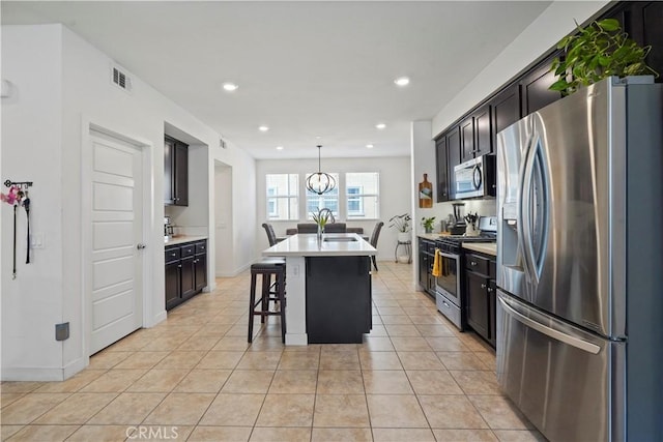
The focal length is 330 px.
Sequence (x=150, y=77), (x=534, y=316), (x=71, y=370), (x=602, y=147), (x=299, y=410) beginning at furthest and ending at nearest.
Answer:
(x=150, y=77)
(x=71, y=370)
(x=299, y=410)
(x=534, y=316)
(x=602, y=147)

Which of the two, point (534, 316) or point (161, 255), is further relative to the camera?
point (161, 255)

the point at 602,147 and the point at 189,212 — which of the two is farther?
the point at 189,212

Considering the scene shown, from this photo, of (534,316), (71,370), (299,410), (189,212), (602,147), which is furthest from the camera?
(189,212)

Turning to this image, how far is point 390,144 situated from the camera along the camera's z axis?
280 inches

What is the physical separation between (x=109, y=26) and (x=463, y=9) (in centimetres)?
267

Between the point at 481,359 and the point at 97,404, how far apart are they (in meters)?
2.85

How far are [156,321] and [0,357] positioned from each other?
1.37 meters

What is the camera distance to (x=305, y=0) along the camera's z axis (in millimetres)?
2250

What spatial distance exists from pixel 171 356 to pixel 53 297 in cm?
101

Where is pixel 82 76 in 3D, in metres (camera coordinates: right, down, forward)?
(-2.04, -1.19, 2.70)

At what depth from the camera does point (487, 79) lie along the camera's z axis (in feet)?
11.0

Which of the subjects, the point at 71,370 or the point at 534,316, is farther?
the point at 71,370

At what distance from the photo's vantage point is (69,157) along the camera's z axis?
256cm

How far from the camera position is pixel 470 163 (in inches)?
149

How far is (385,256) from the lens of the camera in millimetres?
8766

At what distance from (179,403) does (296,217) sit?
678 centimetres

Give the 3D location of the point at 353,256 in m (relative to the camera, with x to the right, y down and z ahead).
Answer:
(0.21, 0.33, 3.07)

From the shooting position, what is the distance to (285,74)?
342cm

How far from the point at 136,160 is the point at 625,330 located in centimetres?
408

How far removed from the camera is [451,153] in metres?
4.59

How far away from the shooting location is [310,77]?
3514 millimetres

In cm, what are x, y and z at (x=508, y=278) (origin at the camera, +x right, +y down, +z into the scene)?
(106, 35, 199)
